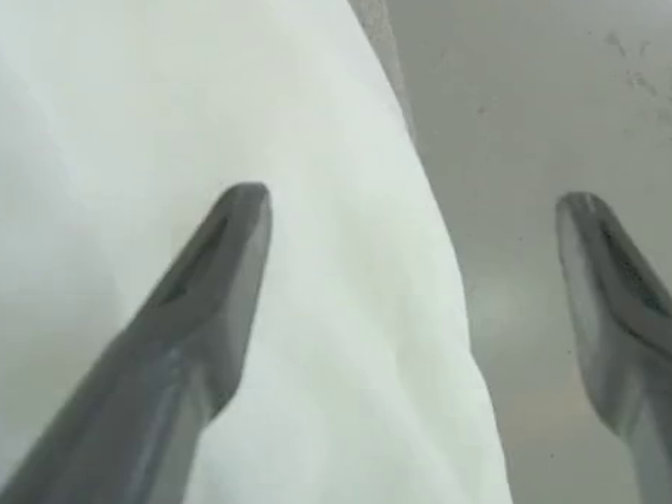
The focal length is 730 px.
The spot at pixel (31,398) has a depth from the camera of 141 millimeters.
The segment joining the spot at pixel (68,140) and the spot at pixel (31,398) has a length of 51 millimeters.
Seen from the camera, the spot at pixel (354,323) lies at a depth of 200 millimeters.
